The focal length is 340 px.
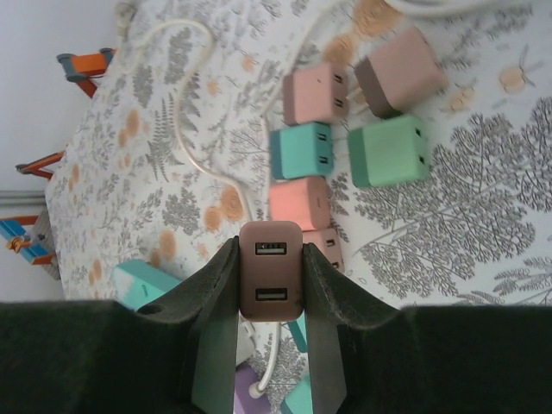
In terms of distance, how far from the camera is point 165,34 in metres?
0.43

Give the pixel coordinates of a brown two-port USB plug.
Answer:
(270, 279)

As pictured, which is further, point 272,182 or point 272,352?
point 272,182

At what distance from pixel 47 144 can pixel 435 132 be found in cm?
78.6

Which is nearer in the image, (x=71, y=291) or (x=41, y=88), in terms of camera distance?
(x=41, y=88)

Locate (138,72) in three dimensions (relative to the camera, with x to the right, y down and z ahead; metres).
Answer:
(-0.200, -0.192, 0.485)

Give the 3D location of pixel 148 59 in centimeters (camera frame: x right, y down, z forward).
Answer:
(-17.7, -20.0, 46.2)

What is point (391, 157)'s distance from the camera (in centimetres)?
21.3

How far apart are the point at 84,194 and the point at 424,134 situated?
0.63 meters

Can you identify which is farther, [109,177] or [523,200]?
[109,177]

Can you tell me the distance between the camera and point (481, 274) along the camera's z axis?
0.21m

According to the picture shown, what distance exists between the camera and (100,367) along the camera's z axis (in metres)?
0.03

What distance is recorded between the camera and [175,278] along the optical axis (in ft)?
1.45

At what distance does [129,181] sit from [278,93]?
317 mm

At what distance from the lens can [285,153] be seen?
0.27 metres

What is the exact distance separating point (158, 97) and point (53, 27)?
20.8cm

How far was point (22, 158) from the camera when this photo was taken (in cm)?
73.7

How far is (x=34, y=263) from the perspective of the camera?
32.36 inches
